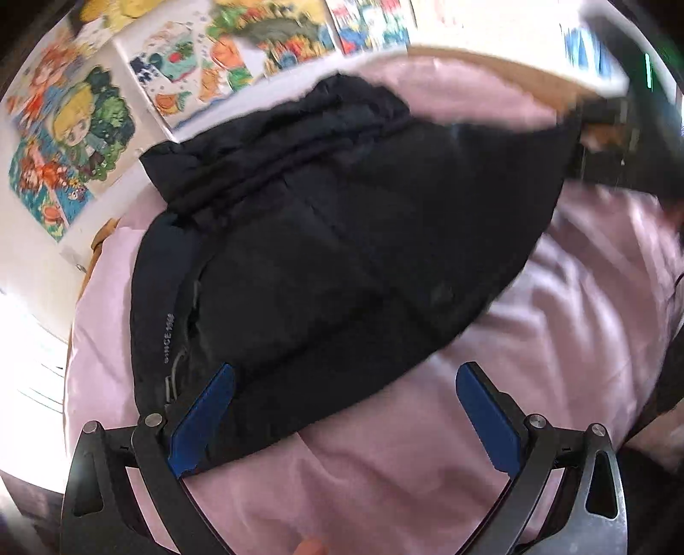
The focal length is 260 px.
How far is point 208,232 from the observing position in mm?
291

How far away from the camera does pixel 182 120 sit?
1.564 ft

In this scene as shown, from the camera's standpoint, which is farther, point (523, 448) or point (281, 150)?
point (281, 150)

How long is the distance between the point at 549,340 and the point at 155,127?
0.84m

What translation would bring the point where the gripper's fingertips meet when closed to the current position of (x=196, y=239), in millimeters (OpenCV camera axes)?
(-191, -98, 159)

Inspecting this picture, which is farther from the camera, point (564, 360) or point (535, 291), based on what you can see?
point (535, 291)

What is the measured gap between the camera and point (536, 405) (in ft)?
0.35

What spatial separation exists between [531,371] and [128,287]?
41.4 centimetres

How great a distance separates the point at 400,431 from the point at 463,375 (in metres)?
0.05

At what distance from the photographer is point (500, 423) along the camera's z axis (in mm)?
66

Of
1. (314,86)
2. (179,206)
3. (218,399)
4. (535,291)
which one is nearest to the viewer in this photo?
(218,399)

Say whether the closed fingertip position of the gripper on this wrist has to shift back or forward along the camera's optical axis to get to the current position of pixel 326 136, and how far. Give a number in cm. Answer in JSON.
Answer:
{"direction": "forward", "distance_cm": 20.2}

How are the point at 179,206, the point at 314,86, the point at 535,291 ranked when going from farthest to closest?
1. the point at 314,86
2. the point at 179,206
3. the point at 535,291

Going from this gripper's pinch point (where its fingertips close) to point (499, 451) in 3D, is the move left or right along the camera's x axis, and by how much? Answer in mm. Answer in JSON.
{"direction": "right", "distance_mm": 49}

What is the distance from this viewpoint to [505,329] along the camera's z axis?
0.14 meters

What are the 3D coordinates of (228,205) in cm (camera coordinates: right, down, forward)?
(-15.7, -11.0, 30.8)

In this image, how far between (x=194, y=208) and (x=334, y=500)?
0.37 m

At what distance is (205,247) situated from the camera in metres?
0.27

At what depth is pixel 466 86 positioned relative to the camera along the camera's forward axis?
0.34m

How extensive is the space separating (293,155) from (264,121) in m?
0.12

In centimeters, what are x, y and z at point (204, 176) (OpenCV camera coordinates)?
(-21.8, -17.3, 33.3)

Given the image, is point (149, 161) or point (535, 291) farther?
point (149, 161)

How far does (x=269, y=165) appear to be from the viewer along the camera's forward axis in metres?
0.32

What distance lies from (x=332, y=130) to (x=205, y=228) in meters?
0.23

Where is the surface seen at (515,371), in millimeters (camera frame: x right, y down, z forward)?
(95, 47, 121)

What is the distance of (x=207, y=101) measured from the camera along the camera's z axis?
477mm

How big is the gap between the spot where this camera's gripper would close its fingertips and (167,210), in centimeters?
35.3
